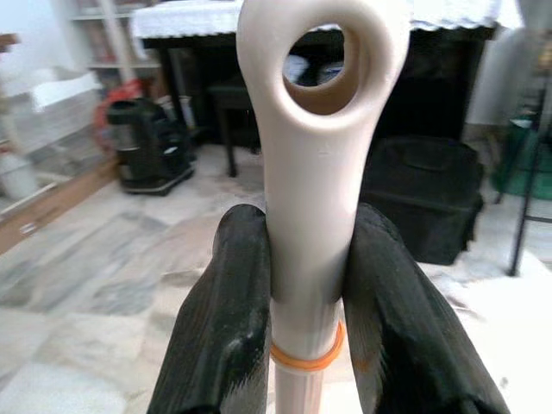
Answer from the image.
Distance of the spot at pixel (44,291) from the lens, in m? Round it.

1.13

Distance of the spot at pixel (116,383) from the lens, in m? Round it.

0.87

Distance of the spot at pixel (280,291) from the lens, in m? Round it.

0.09

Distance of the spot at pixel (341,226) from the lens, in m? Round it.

0.08

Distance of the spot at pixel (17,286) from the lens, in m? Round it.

1.16

